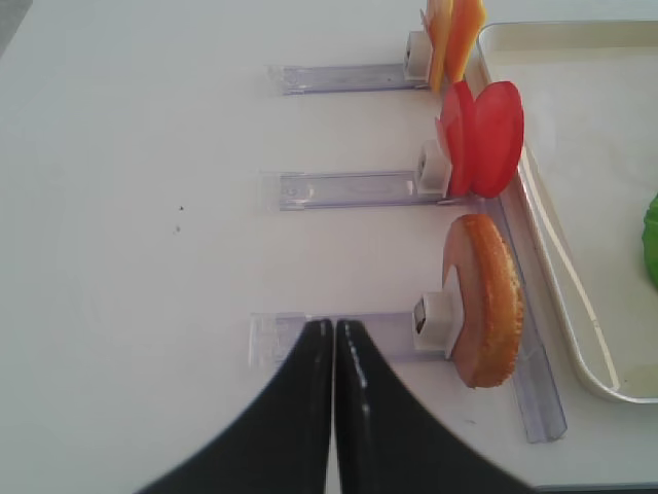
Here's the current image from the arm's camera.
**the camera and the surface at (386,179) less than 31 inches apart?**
Yes

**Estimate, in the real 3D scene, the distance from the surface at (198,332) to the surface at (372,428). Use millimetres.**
Approximately 262 millimetres

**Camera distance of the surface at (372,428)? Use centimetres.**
Approximately 7.2 centimetres

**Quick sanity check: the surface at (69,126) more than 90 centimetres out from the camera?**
No

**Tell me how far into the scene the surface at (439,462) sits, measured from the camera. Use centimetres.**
Approximately 6.2 centimetres

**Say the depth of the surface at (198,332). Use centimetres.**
Approximately 31.6 centimetres

